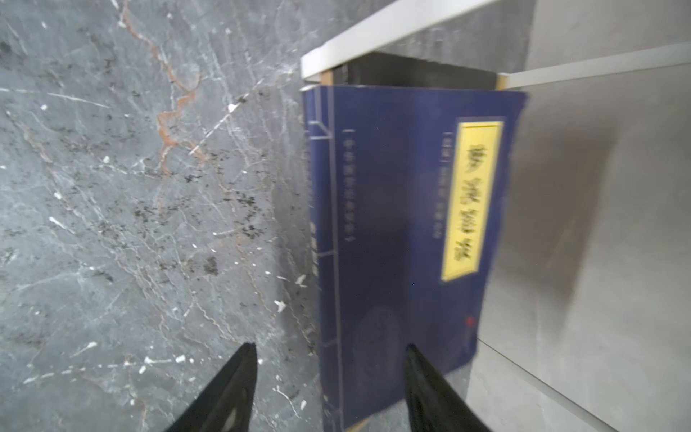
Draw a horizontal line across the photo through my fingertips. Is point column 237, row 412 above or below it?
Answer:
Below.
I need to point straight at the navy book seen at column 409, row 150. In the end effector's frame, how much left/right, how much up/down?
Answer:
Right: 4.1 cm, up: 6.1 cm.
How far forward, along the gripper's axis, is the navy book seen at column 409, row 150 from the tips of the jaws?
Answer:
6.1 cm.
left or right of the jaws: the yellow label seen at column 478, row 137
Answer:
Right.
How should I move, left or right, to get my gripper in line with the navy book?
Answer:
Right.
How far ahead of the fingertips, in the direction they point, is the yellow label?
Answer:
8.2 cm.
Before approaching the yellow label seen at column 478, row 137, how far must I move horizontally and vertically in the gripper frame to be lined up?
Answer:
Right: 8.8 cm, up: 6.3 cm.
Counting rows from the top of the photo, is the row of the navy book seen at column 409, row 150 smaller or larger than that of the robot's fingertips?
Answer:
Smaller.
